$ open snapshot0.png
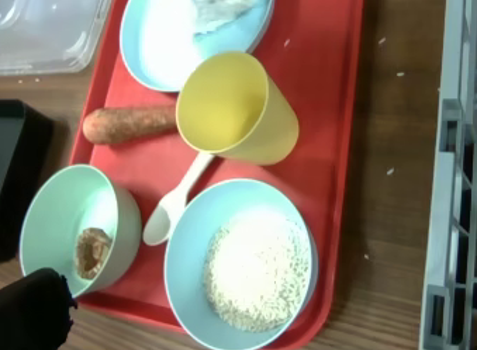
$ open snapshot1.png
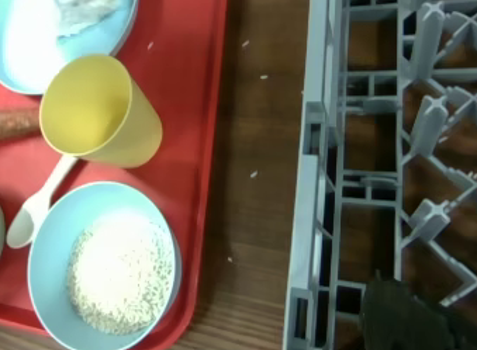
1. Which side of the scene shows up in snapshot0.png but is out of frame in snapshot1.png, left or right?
Left.
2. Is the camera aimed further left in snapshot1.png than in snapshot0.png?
No.
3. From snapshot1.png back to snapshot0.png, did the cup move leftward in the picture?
No.
